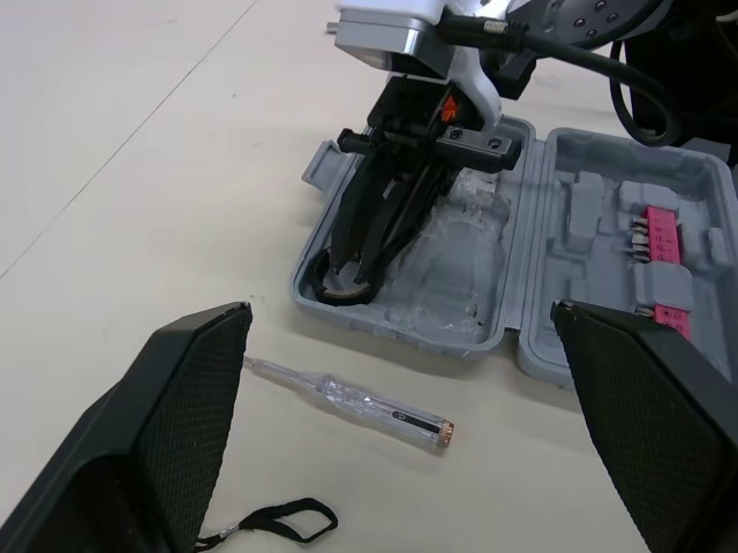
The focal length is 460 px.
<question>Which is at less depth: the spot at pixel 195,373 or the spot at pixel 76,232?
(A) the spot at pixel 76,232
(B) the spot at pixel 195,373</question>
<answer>B</answer>
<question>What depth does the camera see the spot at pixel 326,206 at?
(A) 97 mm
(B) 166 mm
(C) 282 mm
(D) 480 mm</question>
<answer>C</answer>
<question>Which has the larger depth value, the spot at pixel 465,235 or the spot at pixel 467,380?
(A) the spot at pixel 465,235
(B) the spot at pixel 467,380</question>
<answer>A</answer>
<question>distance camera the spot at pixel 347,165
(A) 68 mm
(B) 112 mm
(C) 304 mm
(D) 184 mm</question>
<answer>C</answer>
